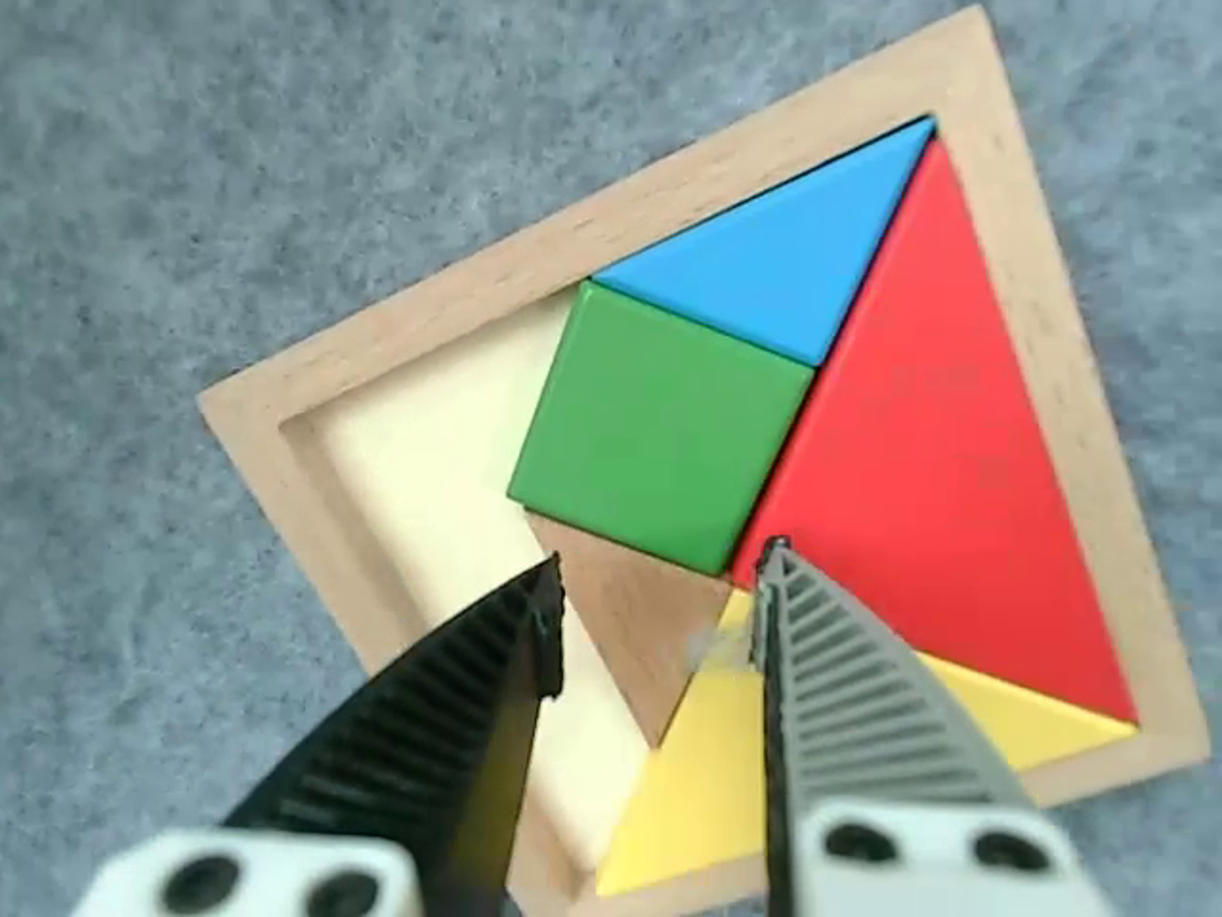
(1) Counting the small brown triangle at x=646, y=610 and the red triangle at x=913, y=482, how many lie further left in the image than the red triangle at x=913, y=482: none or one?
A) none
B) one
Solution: B
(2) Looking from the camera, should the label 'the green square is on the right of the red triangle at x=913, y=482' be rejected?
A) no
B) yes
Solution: B
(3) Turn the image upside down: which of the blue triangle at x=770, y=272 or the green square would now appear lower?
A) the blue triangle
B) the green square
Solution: A
